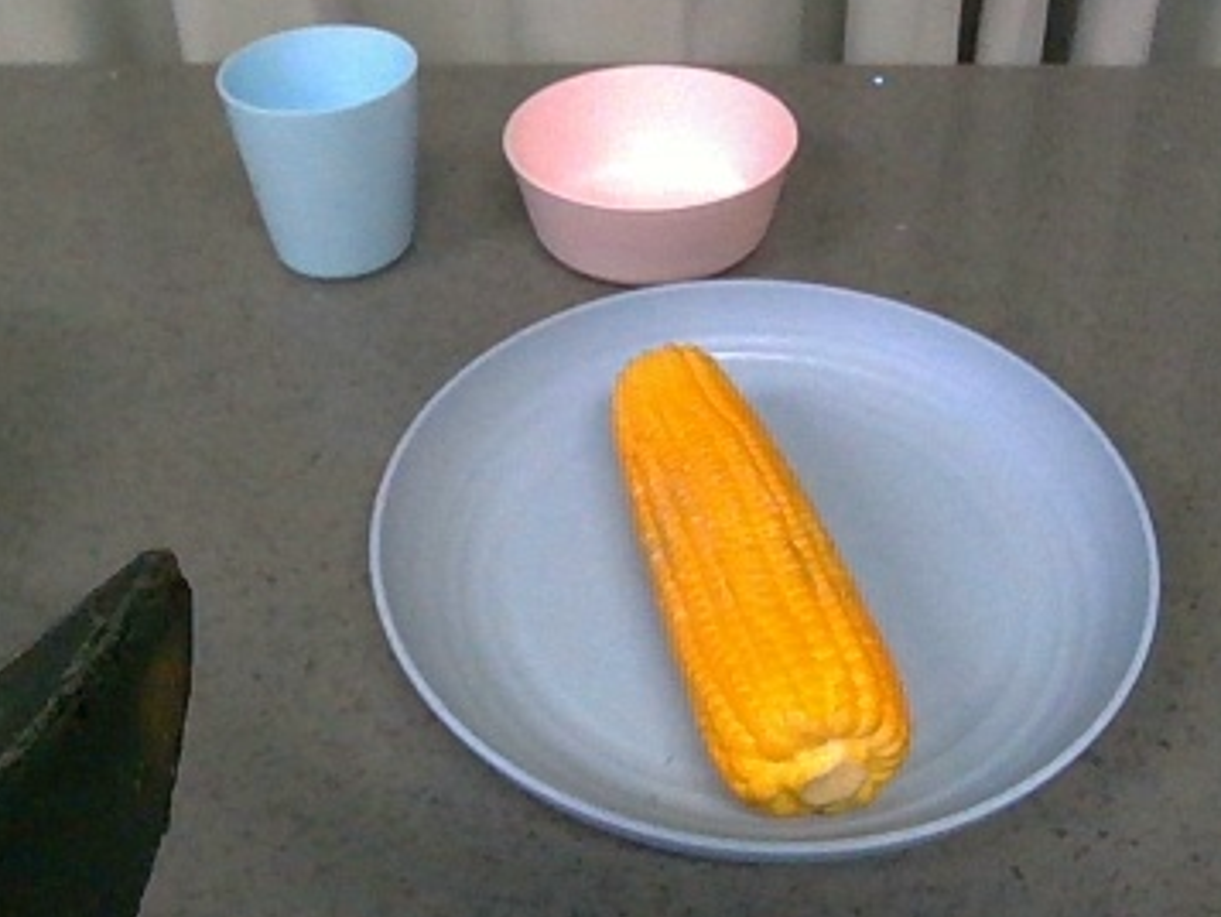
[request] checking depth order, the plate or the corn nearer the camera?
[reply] The corn.
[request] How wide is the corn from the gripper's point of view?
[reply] Approx. 4.9 cm.
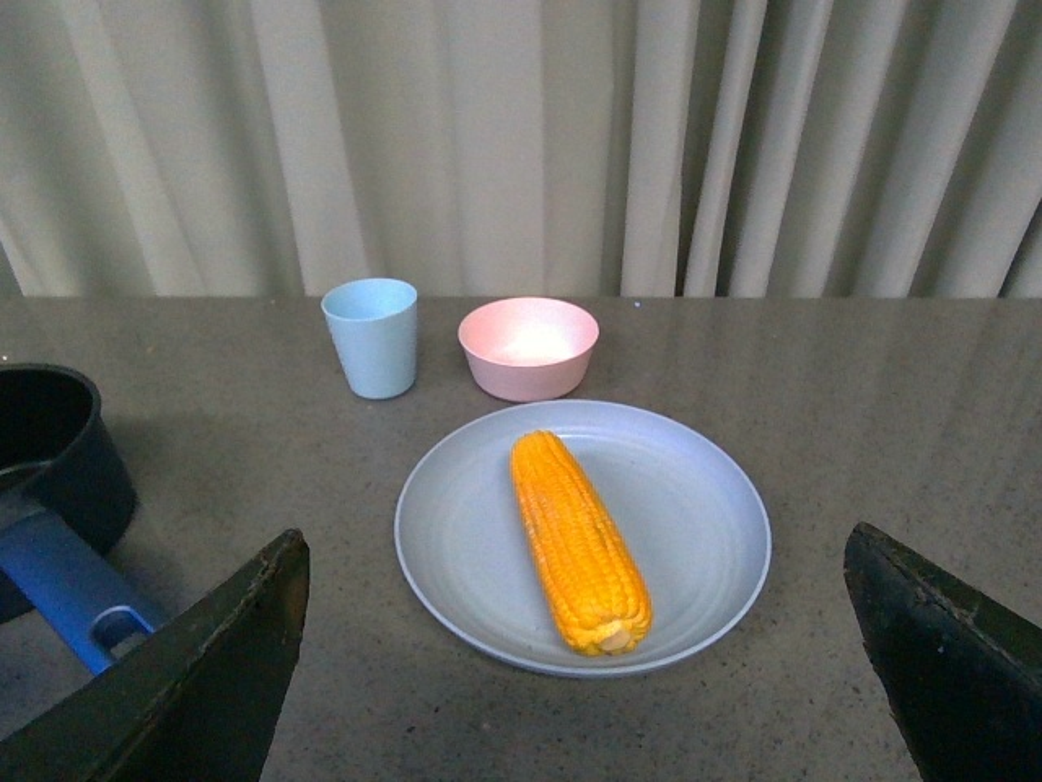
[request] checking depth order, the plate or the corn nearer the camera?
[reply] The corn.
